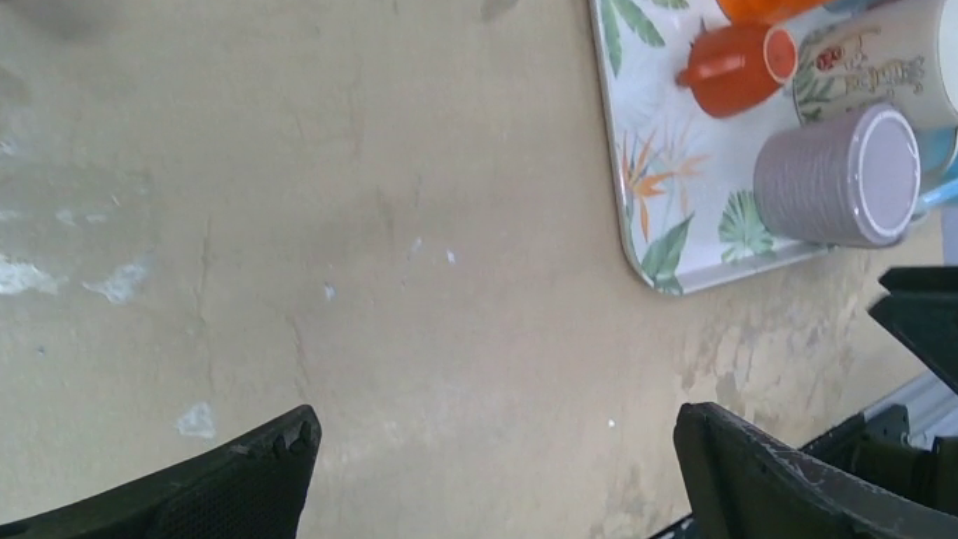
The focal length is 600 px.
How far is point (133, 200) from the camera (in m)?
0.26
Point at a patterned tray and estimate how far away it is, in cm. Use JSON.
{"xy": [699, 242], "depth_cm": 45.2}
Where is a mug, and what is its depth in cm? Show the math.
Position in the image: (740, 67)
Edges: (706, 32), (770, 95)
Apparent size = sqrt((770 - 706)**2 + (95 - 32)**2) = 90 px
Physical size ~ 6.4 cm
Depth = focal length * physical size / apparent size = 600 * 6.4 / 90 = 42.7 cm
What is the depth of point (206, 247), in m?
0.27
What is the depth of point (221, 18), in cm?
27.3
